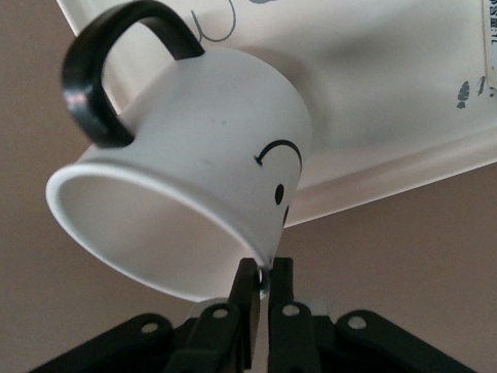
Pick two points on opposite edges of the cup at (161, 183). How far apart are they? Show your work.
Physical span: about 10.1 cm
Edge pixels: (131, 277), (204, 50)
Apparent span = sqrt((204 - 131)^2 + (277 - 50)^2) = 238 px
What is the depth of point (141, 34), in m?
0.216
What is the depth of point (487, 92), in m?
0.243
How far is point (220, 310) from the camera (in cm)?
11.8
